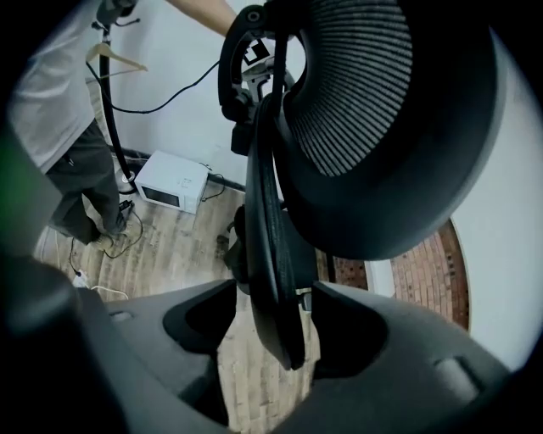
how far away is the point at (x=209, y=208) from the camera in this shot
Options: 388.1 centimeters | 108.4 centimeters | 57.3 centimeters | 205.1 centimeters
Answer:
108.4 centimeters
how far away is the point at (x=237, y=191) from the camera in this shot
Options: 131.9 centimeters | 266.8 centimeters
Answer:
131.9 centimeters
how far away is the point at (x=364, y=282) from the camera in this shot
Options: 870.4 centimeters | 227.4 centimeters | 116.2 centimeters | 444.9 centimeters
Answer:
116.2 centimeters
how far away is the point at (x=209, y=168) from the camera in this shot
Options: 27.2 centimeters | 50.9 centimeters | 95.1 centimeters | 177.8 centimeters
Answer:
95.1 centimeters
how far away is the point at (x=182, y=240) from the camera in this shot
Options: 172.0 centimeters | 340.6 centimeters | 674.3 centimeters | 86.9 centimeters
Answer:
86.9 centimeters
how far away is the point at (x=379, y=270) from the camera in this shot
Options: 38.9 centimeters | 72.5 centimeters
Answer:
72.5 centimeters
